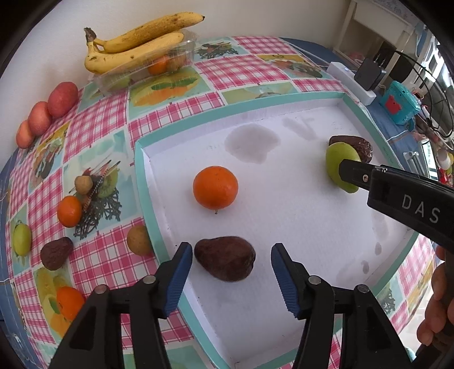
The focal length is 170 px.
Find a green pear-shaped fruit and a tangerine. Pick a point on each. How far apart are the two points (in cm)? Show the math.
Green pear-shaped fruit: pixel (338, 151), depth ~ 14.1 cm
Tangerine: pixel (215, 186), depth ~ 12.7 cm
Offset across the image ~ 12.1 cm
Depth offset = 14.1 - 12.7 = 1.4 cm
Total distance = sqrt(offset across the image**2 + depth offset**2) = sqrt(12.1**2 + 1.4**2) = 12.2 cm
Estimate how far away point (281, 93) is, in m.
0.20
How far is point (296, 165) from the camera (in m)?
0.17
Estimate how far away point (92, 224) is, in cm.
14.3
